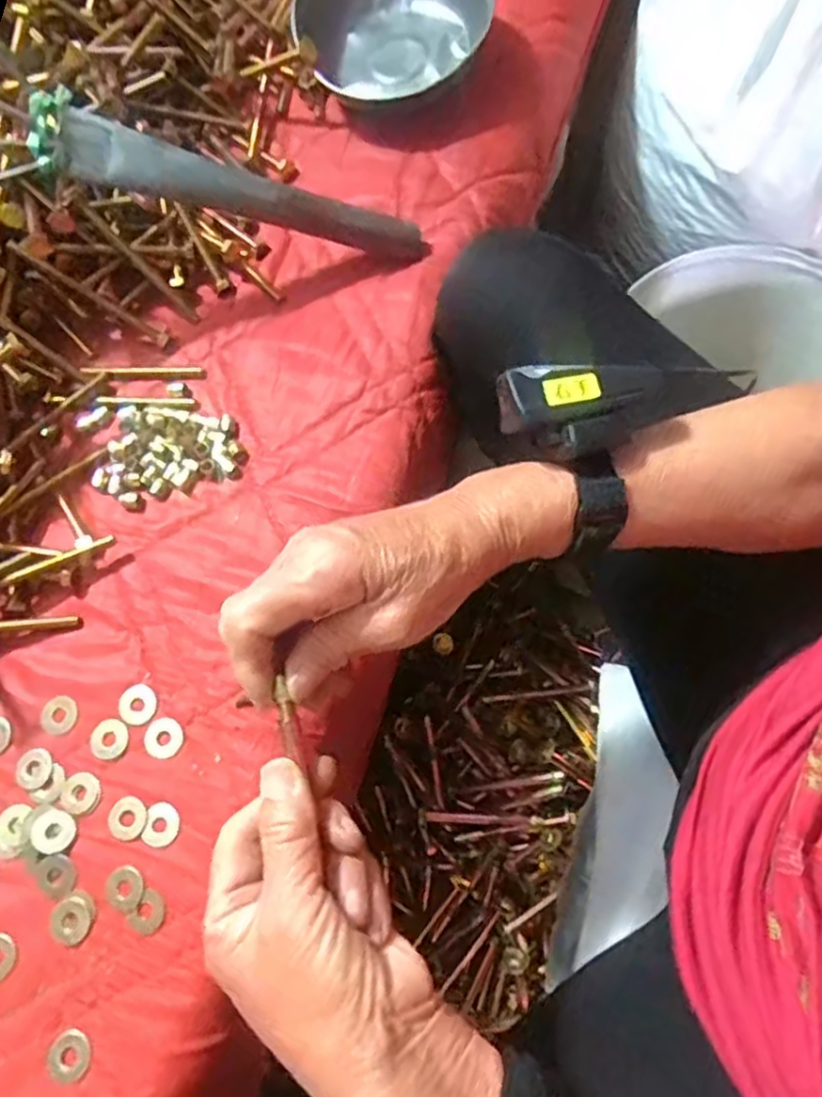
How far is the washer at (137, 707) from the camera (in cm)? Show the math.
Edge pixels: (137, 683), (137, 726)
Real size ≈ 2.4 cm
Size in pixels = 726 - 683 = 43 px
Focal length ≈ 700 px
Depth = focal length · real size / size in pixels = 700 · 2.4 / 43 = 39.1 cm
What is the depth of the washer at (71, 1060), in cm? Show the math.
Edge pixels: (69, 1029), (69, 1084)
Real size ≈ 2.7 cm
Size in pixels = 1084 - 1029 = 55 px
Depth = focal length · real size / size in pixels = 700 · 2.7 / 55 = 34.4 cm
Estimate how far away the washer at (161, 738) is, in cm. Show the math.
Edge pixels: (163, 717), (163, 759)
Real size ≈ 2.4 cm
Size in pixels = 759 - 717 = 42 px
Depth = focal length · real size / size in pixels = 700 · 2.4 / 42 = 40.0 cm
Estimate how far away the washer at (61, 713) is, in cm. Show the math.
Edge pixels: (59, 696), (59, 735)
Real size ≈ 2.3 cm
Size in pixels = 735 - 696 = 39 px
Depth = focal length · real size / size in pixels = 700 · 2.3 / 39 = 41.3 cm
